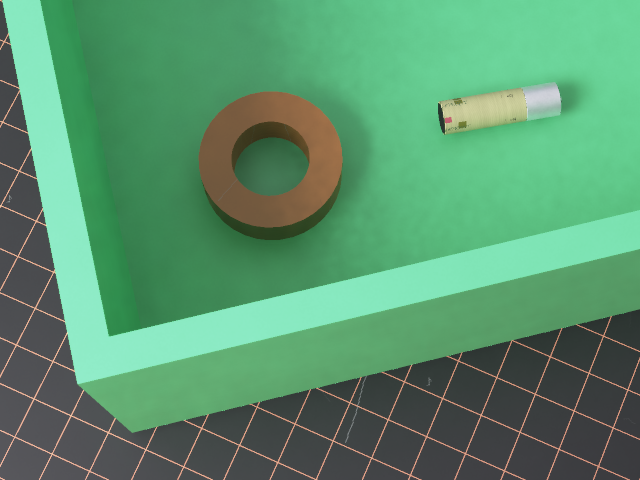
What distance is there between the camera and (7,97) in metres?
0.565

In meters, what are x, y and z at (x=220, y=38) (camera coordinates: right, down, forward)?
(-0.043, -0.087, 0.567)

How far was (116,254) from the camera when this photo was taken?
502 millimetres

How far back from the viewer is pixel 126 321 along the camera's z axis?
0.480 meters

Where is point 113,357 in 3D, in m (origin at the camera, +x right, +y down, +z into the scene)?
(-0.065, 0.037, 0.411)

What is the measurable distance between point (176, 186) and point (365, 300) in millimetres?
159

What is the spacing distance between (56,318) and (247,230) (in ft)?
0.285

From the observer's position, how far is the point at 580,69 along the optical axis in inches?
22.15

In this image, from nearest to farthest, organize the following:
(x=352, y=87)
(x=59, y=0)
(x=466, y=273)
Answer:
(x=466, y=273) < (x=59, y=0) < (x=352, y=87)

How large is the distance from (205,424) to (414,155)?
0.142 m

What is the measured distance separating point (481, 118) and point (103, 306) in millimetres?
199

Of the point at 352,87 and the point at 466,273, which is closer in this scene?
the point at 466,273

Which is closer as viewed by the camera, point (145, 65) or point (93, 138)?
point (93, 138)

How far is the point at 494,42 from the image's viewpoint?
22.29 inches

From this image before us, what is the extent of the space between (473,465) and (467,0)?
201 mm

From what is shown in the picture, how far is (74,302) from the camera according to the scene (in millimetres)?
416

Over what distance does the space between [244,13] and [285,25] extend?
0.062 ft

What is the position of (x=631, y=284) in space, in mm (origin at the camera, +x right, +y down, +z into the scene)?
(114, 16, 478)

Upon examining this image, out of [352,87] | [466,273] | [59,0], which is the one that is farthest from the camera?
[352,87]

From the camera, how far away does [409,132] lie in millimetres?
555

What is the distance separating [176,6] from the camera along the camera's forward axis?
571 mm

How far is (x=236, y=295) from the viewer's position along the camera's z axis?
0.536 metres
